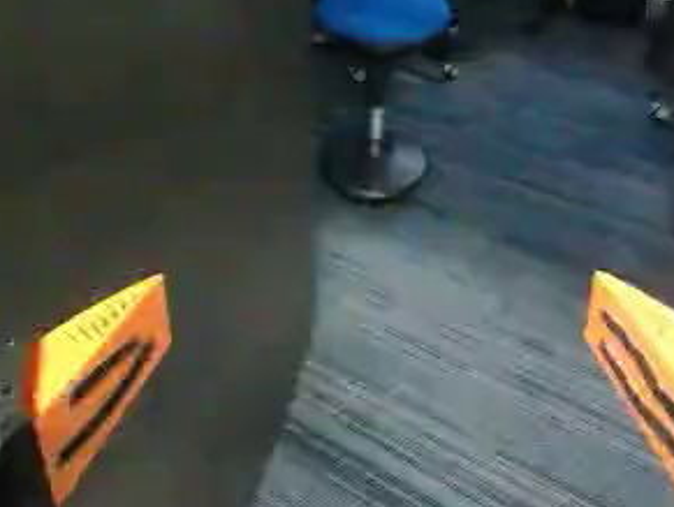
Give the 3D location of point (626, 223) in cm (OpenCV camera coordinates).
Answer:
(80.3, -8.4, 150.1)

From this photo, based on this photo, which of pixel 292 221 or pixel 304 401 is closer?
pixel 292 221

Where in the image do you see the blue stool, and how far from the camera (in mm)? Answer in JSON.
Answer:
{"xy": [383, 10], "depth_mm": 1213}

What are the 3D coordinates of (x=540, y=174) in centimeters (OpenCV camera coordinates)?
(62.1, -24.1, 164.4)

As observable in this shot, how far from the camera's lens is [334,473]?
1073 mm

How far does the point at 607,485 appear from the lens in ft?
3.434

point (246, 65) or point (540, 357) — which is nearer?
point (246, 65)

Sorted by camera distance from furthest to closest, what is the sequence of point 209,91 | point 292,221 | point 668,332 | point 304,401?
point 304,401
point 292,221
point 209,91
point 668,332

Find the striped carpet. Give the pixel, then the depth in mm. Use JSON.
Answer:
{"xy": [418, 443], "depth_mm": 1106}

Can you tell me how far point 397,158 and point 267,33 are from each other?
1007mm

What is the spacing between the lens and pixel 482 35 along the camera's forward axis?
7.603 ft

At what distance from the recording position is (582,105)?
6.309 ft

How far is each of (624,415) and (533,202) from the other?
0.635 m

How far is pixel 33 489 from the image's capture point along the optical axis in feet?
0.431

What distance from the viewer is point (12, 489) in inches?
4.91

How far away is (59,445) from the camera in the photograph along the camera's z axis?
5.53 inches

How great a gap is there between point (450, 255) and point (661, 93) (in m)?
1.256

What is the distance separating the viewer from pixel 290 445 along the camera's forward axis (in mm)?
1107

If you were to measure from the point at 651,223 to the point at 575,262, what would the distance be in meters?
0.303
